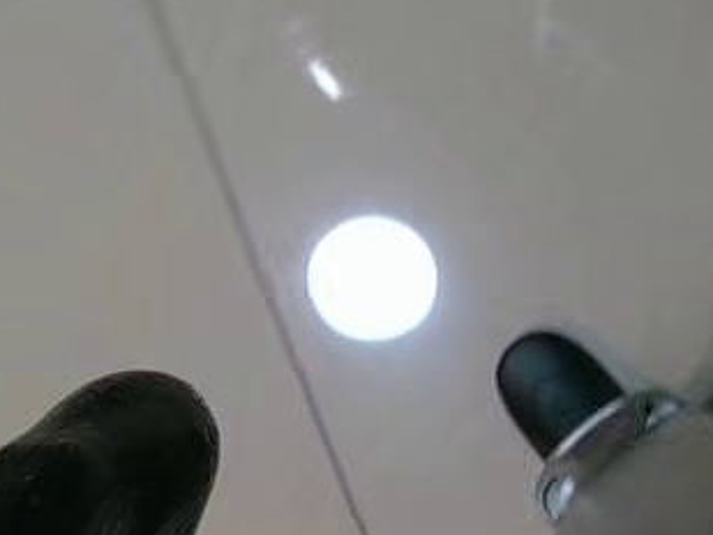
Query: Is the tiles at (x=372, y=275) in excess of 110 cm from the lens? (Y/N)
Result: N
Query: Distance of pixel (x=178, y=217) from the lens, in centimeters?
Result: 68.3 cm
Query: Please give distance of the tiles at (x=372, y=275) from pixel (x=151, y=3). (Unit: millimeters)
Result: 248 mm
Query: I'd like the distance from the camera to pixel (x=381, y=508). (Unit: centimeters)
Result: 65.7 cm
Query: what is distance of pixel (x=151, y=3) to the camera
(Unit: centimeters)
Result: 68.5 cm
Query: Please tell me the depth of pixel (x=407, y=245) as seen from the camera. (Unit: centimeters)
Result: 65.6 cm
